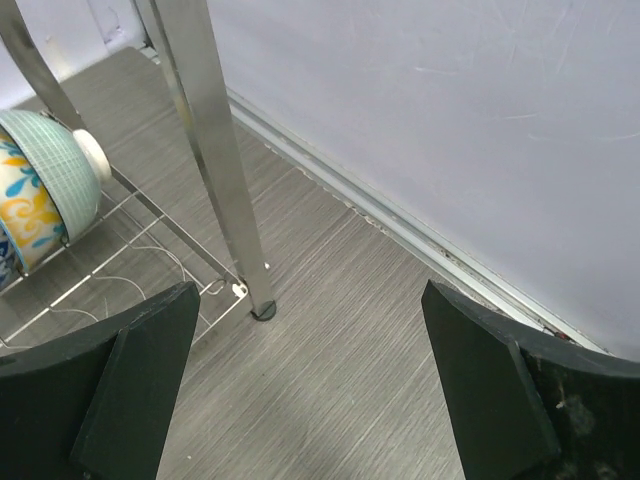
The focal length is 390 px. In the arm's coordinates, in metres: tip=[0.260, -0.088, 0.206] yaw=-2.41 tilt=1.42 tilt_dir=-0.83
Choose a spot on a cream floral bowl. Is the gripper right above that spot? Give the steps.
Cream floral bowl: pixel (30, 217)
Spot straight below the gripper: (318, 391)
Gap right in the image ~ -0.194 m
Gap up in the image ~ 0.089 m
Image right, in the arm's axes = (cos(yaw), sin(yaw)) = (cos(-2.41), sin(-2.41)) = (-0.744, -0.668)
Image up, in the arm's axes = (-sin(yaw), cos(yaw)) = (0.668, -0.744)
Move = gap right * image right + gap up * image up = -0.194 * (-0.744, -0.668) + 0.089 * (0.668, -0.744) = (0.204, 0.063) m
Goal = tip + move = (0.260, -0.088) + (0.204, 0.063) = (0.464, -0.025) m
Length of the move = sqrt(0.204**2 + 0.063**2) = 0.214 m
Lined up (within 0.02 m)? 0.214 >= 0.02, so no
